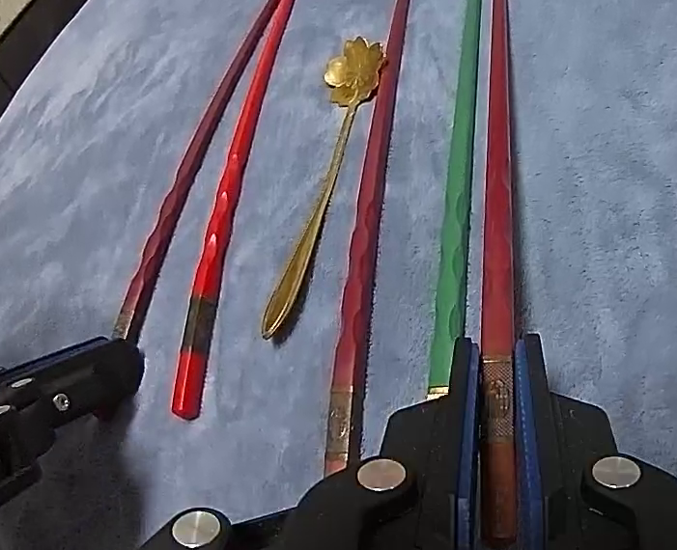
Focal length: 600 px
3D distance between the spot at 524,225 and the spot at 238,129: 12.7cm
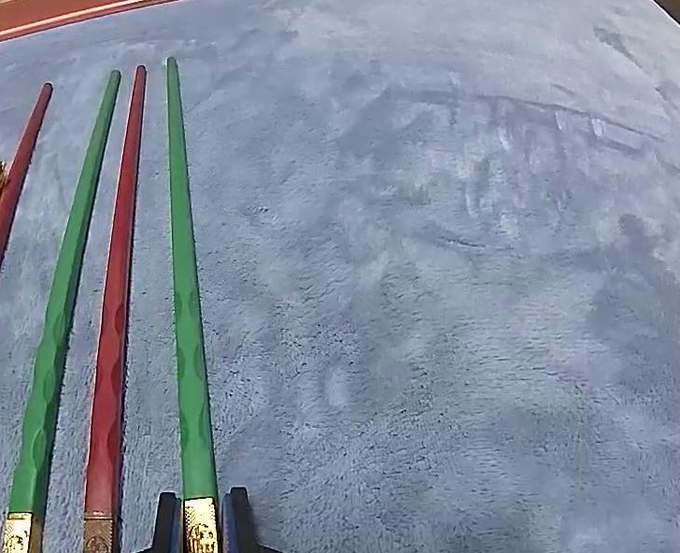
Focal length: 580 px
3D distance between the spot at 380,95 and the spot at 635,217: 10.7cm
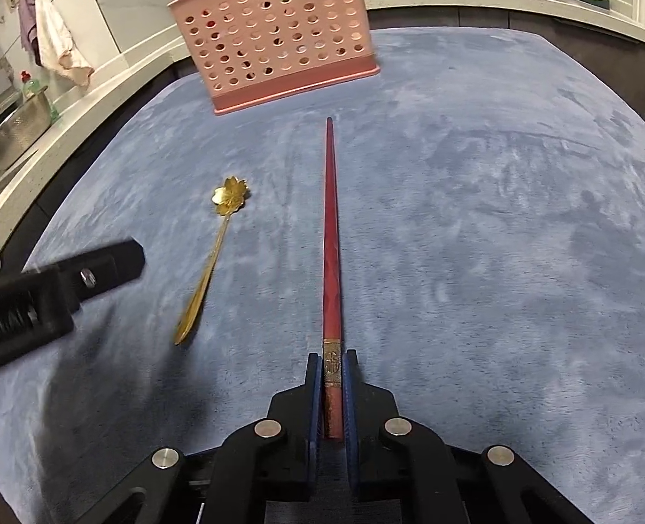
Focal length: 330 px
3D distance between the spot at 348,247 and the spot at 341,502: 12.0cm
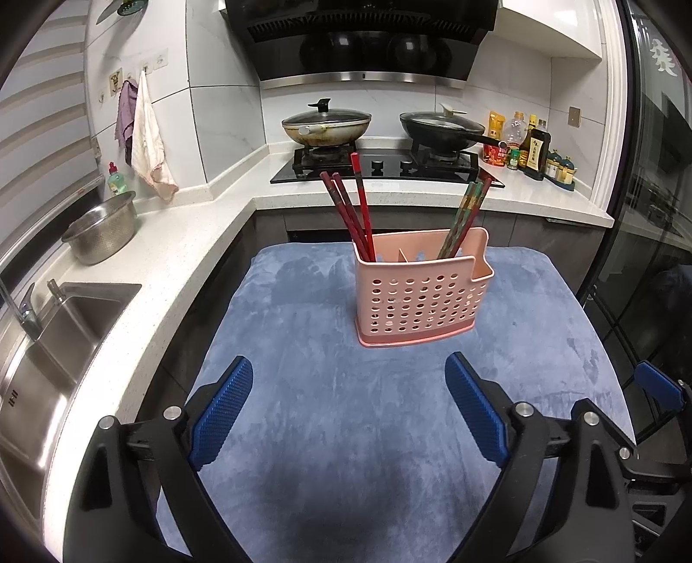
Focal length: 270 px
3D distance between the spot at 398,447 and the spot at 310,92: 126.5cm
